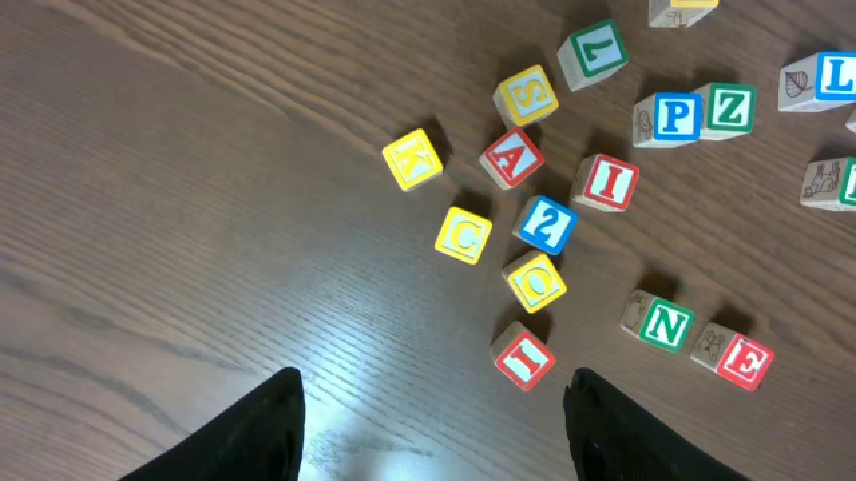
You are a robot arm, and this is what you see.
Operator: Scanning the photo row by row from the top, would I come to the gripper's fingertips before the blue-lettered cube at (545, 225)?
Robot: No.
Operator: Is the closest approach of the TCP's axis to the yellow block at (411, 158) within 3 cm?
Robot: Yes.
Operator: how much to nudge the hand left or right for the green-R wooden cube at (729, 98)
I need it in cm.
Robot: My estimate is 19 cm right.
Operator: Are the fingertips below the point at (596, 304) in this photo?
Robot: Yes.
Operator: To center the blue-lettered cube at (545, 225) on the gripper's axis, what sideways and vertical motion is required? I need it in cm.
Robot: Go 7 cm right and 4 cm down.
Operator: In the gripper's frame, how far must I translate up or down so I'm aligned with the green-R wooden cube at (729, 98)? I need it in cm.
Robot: Go 3 cm up.
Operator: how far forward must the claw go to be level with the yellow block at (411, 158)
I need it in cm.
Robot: Estimated 20 cm.
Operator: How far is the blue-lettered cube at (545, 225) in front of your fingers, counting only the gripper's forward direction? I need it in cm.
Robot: Still 18 cm.
